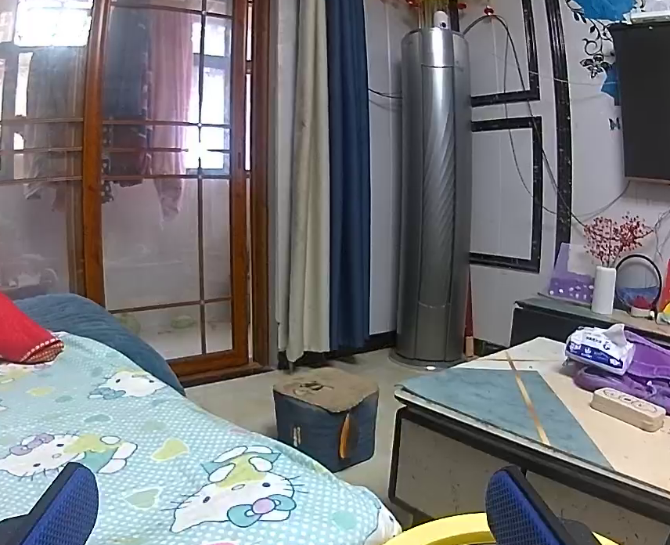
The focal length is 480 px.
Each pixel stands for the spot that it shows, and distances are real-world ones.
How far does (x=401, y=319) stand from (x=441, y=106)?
45.40 inches

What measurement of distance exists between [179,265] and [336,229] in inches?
29.94

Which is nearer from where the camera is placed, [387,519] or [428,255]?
[387,519]

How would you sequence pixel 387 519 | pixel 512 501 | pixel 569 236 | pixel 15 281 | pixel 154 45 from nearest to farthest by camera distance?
pixel 512 501
pixel 387 519
pixel 15 281
pixel 154 45
pixel 569 236

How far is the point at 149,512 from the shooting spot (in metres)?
0.286

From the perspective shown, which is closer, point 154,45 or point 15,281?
point 15,281

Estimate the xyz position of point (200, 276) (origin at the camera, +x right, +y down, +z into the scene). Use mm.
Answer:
(-643, 10, 2257)

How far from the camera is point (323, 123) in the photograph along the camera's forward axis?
7.185ft

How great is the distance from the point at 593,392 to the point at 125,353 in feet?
3.535

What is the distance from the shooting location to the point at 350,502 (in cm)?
32.4

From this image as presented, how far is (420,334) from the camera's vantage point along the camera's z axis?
248.6 centimetres

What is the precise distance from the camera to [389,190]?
8.680 feet

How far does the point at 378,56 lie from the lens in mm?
2531

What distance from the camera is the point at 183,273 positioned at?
86.45 inches

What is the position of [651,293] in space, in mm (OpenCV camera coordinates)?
(1413, 41, 1806)

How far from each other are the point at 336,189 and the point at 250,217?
0.448 metres

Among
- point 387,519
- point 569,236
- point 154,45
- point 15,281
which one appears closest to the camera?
point 387,519

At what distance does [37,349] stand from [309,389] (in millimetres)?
968

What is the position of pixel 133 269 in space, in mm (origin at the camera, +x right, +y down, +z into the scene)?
(-901, -29, 2034)

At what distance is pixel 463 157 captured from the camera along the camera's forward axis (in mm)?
2423

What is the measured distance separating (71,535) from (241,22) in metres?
2.588

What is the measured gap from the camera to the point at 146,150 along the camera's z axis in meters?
2.014
